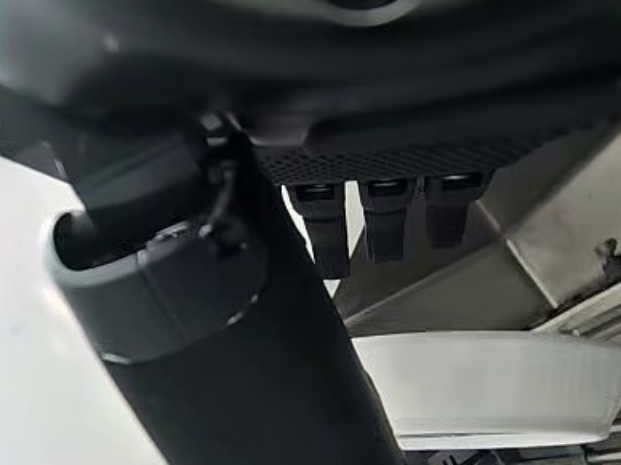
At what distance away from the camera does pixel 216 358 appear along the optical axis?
0.06 m

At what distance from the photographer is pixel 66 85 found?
55mm

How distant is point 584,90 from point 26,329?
0.56 m

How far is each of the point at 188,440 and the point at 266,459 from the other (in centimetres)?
1.2

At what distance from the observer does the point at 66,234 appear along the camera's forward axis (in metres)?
0.06

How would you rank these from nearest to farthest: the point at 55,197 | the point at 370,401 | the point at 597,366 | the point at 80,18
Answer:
the point at 80,18 → the point at 370,401 → the point at 597,366 → the point at 55,197

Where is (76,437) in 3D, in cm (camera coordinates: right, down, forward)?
(-23.1, 20.1, 45.5)

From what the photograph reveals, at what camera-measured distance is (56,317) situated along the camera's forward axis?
0.51m

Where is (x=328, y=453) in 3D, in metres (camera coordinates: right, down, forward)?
(0.003, 0.033, 0.069)

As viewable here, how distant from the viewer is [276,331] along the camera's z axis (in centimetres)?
6.3

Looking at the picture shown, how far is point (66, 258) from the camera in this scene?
0.06 metres

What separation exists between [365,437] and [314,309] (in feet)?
0.08

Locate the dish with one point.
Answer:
(501,392)

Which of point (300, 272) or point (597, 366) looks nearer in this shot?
point (300, 272)

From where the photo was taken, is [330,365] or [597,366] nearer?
[330,365]

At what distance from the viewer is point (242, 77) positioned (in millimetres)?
54

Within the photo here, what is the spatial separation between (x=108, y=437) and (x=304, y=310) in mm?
479

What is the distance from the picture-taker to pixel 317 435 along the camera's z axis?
0.07 metres
